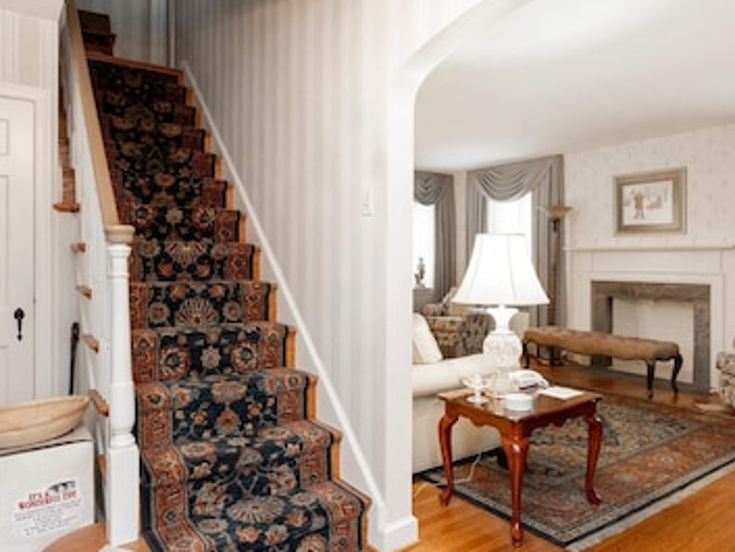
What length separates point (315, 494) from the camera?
8.40ft

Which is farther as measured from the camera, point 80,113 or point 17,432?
point 80,113

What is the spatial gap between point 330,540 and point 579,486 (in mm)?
1513

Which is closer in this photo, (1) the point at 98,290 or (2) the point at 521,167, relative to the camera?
(1) the point at 98,290

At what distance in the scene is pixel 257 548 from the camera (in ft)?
7.40

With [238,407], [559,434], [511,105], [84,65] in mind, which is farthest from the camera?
[511,105]

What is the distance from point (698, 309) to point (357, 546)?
15.8ft

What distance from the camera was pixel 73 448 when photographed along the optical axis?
2330mm

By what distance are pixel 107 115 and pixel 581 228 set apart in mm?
5251

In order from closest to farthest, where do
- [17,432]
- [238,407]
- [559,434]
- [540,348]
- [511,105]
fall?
[17,432]
[238,407]
[559,434]
[511,105]
[540,348]

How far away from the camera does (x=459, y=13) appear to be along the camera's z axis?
2.11 meters

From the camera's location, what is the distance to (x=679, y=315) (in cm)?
606

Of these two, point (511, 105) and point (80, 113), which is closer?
point (80, 113)

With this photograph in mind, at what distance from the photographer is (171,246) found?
334cm

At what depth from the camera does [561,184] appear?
7.00 metres

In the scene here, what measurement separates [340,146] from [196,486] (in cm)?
164

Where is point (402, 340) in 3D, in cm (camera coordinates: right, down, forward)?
(16, 28, 251)

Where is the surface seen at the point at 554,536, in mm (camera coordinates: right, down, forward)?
(866, 1191, 2601)

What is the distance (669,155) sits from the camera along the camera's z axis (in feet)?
19.5

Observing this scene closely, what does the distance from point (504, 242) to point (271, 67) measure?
1.78 metres

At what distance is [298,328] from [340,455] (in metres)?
0.72

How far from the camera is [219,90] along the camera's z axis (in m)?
4.24

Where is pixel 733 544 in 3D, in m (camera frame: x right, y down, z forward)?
(1.66, 1.21, 2.52)
